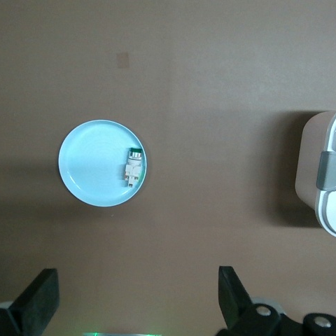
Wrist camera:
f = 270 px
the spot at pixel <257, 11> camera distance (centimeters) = 53.7
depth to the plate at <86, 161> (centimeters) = 57.4
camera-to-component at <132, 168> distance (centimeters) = 54.8
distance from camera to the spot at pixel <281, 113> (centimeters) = 57.6
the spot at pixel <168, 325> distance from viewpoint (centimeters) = 65.9
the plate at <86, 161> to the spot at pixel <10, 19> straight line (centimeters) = 31.4
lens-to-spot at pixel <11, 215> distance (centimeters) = 59.1
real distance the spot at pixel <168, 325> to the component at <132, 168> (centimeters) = 40.8
